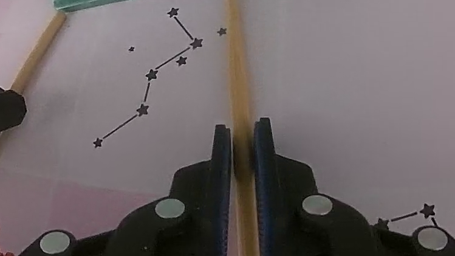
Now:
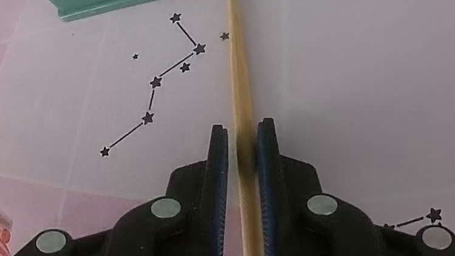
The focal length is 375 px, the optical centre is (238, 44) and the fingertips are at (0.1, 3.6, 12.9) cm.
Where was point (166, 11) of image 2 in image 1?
[164, 5]
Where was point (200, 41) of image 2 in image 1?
[197, 35]
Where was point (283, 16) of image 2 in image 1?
[281, 15]
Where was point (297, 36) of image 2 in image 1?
[298, 33]
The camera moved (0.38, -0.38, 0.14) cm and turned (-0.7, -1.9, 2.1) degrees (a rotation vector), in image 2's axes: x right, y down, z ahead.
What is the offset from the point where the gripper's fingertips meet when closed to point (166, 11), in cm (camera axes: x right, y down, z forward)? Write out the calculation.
Match in image 1: (164, 5)
Lens distortion: small
Without the rotation = (164, 5) rotated by (0.7, 1.9, -2.1) degrees = (175, 3)
Shift in x = 175 - 166 = 9 px, too small to triangulate
Depth: about 18.3 cm
Right of the camera = (x - centre x) * depth / focal length = (166 - 238) * 18.3 / 375 = -3.5 cm
Down from the camera = (y - centre y) * depth / focal length = (11 - 44) * 18.3 / 375 = -1.6 cm
From the fingertips = (right, down, depth) - fingertips = (-3.5, -1.6, 18.3) - (0.1, 3.6, 12.9) = (-3.6, -5.2, 5.4) cm
Between the fingers? no
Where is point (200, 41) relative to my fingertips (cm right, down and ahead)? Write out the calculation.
Match in image 1: (197, 35)
Lens distortion: small
Without the rotation = (197, 35) rotated by (0.7, 1.9, -2.1) degrees = (209, 32)
Shift in x = 209 - 200 = 9 px, too small to triangulate
Depth: about 16.4 cm
Right of the camera = (x - centre x) * depth / focal length = (200 - 238) * 16.4 / 375 = -1.7 cm
Down from the camera = (y - centre y) * depth / focal length = (41 - 44) * 16.4 / 375 = -0.1 cm
From the fingertips = (right, down, depth) - fingertips = (-1.7, -0.1, 16.4) - (0.1, 3.6, 12.9) = (-1.8, -3.7, 3.5) cm
Between the fingers? no
